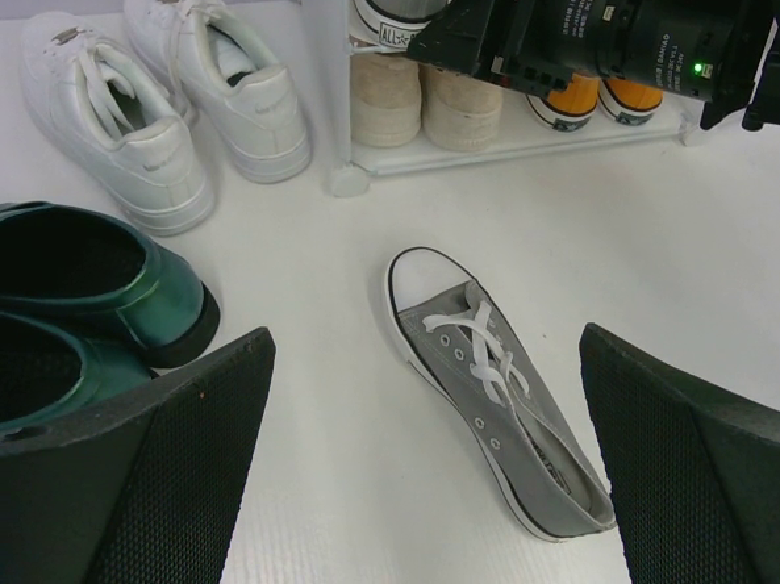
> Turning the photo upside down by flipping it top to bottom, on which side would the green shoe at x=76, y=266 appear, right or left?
Left
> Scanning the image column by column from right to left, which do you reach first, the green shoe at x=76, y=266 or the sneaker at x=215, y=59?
The sneaker
